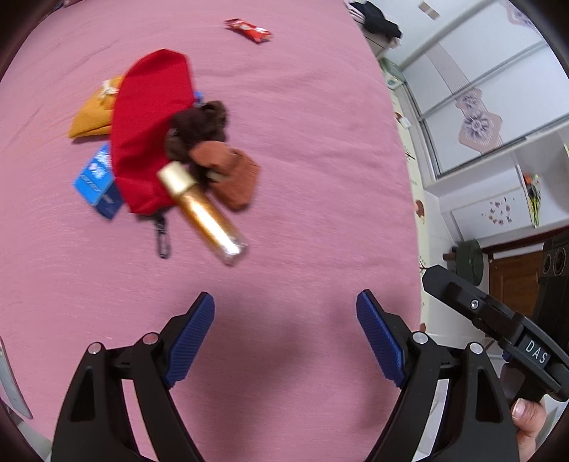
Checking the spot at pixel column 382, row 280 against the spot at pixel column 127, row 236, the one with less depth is the spot at pixel column 127, row 236.
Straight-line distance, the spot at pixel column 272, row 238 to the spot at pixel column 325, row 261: 72 millimetres.
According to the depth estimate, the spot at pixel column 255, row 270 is 232 millimetres from the camera.
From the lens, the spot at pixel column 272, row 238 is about 246 millimetres away.
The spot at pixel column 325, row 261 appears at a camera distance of 266 millimetres.
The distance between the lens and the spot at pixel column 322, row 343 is 244 millimetres.
